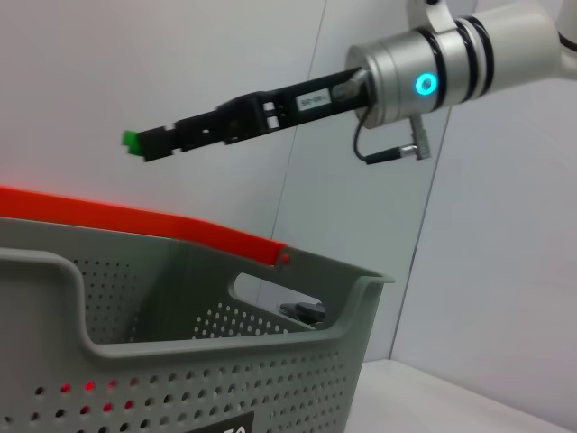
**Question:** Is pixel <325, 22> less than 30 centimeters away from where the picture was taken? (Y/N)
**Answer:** N

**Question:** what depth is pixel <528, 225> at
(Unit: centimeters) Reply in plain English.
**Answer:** Pixel <528, 225> sits 88 centimeters from the camera.

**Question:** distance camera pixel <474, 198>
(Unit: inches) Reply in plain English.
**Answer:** The distance from the camera to pixel <474, 198> is 37 inches.

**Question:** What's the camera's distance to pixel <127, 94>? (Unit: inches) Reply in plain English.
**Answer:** The z-distance from the camera to pixel <127, 94> is 20 inches.

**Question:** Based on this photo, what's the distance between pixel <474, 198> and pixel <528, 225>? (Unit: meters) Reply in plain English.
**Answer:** The real-world distance between pixel <474, 198> and pixel <528, 225> is approximately 0.10 meters.

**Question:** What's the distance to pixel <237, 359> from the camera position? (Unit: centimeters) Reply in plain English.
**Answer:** In this image, the depth of pixel <237, 359> is roughly 28 centimeters.

